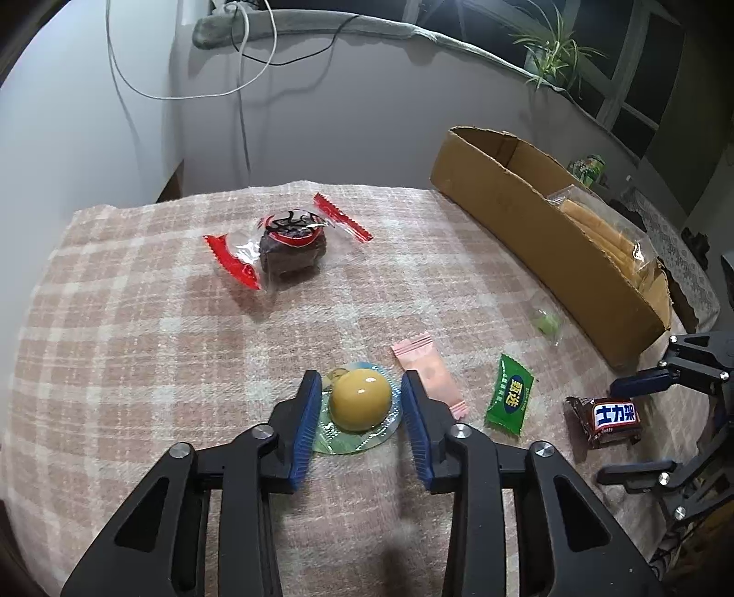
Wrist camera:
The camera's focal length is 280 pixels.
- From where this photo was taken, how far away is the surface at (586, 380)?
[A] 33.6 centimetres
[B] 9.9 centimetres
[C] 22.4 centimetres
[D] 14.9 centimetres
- D
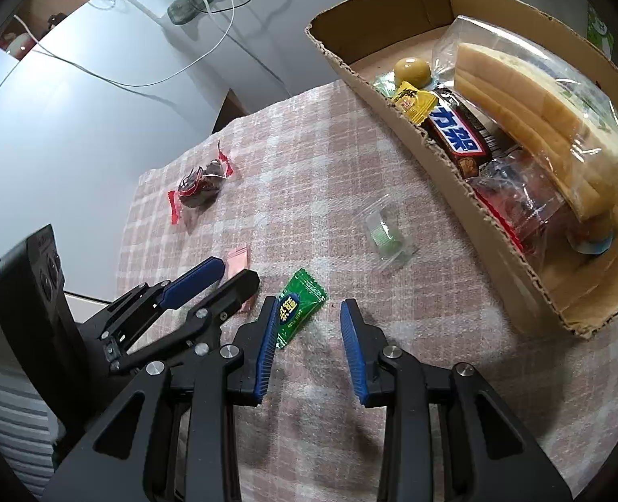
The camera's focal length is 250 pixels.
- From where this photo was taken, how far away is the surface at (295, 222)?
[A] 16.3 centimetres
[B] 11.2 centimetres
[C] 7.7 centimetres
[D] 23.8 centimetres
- A
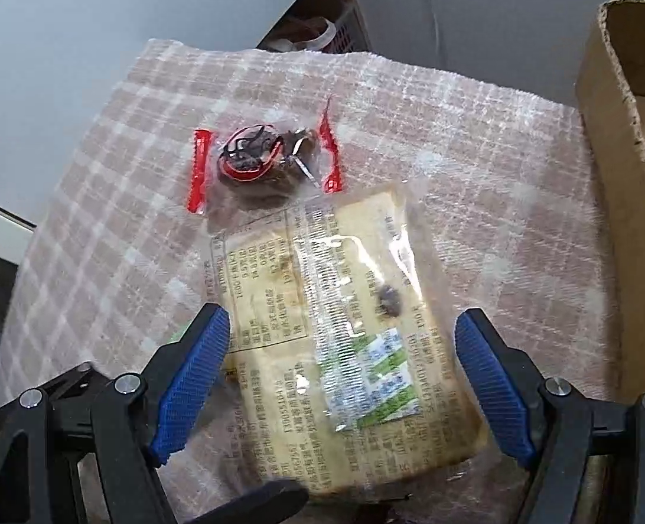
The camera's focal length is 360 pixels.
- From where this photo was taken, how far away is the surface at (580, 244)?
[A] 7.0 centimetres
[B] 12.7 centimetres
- B
